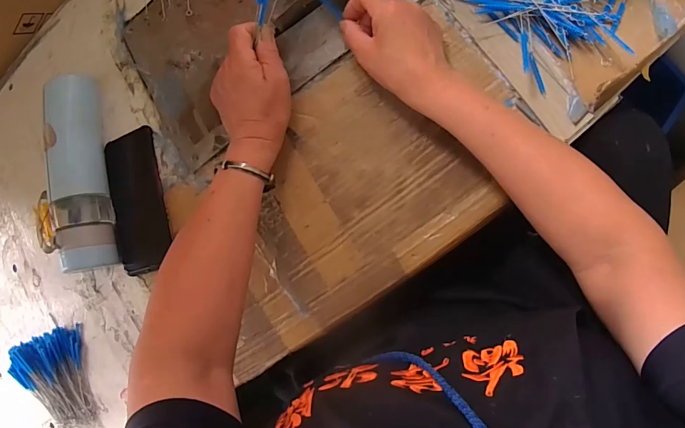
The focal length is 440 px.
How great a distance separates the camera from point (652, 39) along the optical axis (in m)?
0.360

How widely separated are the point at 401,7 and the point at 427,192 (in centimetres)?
17.4

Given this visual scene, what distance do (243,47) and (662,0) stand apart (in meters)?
0.469

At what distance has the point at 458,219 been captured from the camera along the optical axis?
1.331 feet

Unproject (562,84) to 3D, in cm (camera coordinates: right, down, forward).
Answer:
(21.8, -12.4, 38.3)

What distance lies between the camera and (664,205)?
362mm

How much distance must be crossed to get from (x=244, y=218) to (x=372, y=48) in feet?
0.594

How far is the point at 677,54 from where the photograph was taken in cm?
69.5

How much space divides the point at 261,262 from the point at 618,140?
1.241 feet

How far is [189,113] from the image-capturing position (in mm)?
455

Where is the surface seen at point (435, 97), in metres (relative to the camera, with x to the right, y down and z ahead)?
(0.077, -0.095, 0.347)

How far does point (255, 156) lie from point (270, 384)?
10.18 inches

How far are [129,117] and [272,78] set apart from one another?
22.1 centimetres

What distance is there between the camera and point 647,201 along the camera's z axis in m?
0.358

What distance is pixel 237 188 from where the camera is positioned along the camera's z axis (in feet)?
1.202

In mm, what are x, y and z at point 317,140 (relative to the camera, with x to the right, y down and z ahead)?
(-25, -73, 434)

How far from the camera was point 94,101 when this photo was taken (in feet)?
1.537

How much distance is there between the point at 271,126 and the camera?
39.1cm
